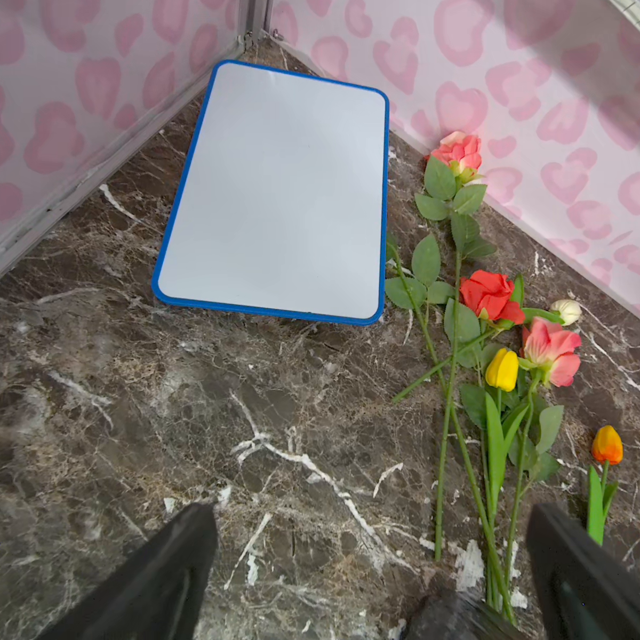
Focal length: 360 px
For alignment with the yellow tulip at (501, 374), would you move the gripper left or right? Right
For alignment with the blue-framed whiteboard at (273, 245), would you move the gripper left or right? Left
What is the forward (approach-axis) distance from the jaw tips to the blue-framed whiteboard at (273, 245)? 28.3 centimetres
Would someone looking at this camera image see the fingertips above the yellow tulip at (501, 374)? No
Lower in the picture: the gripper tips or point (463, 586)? Point (463, 586)
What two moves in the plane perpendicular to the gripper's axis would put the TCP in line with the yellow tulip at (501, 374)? 14.8 centimetres right, 14.7 centimetres down
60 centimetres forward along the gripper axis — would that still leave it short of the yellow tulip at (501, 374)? No
